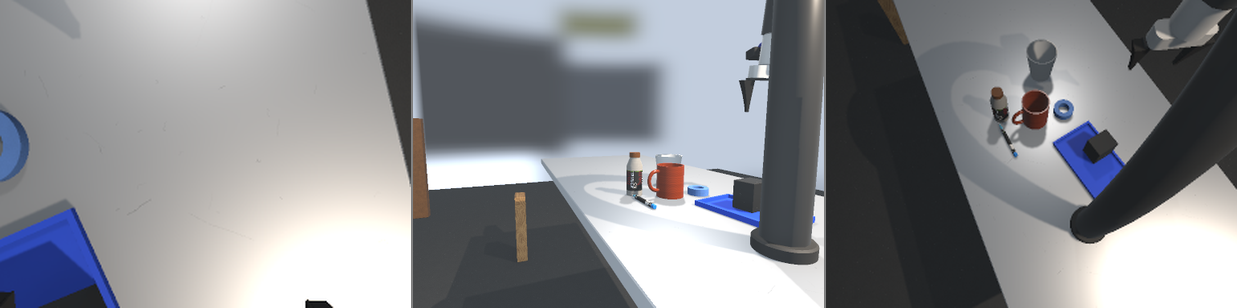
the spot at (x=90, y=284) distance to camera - 37.1 centimeters
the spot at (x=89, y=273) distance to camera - 37.1 centimeters
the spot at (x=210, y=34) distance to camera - 37.7 centimeters
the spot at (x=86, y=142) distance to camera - 37.4 centimeters
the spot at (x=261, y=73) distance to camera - 37.8 centimeters
